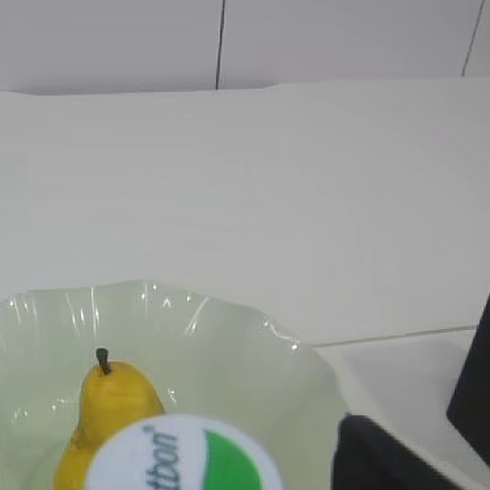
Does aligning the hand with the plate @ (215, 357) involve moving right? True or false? true
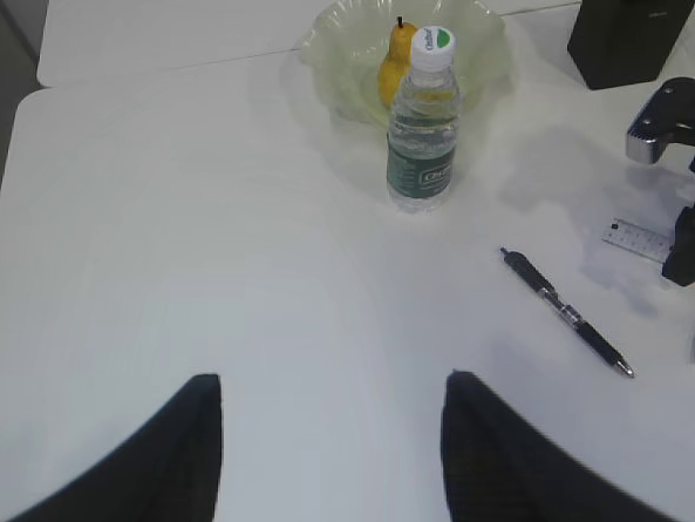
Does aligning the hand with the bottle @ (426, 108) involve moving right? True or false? true
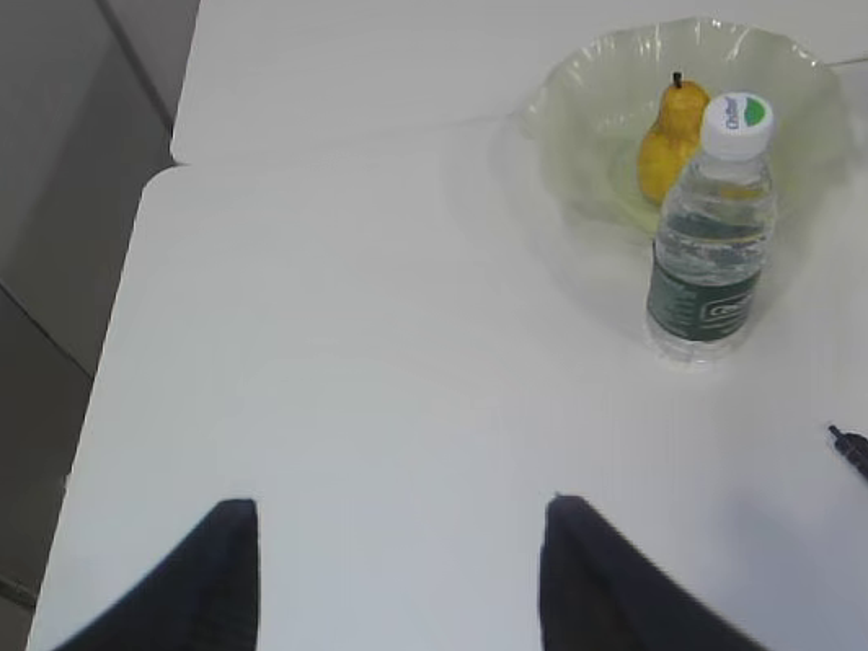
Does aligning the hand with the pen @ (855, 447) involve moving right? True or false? true
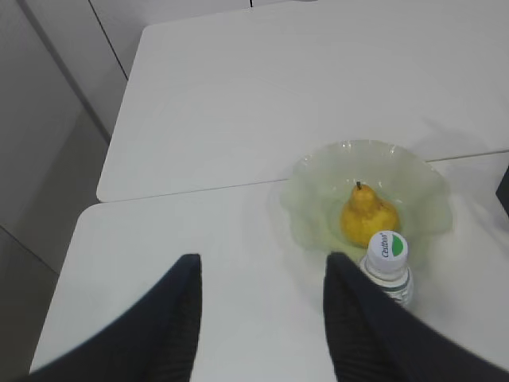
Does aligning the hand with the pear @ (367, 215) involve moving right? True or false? true
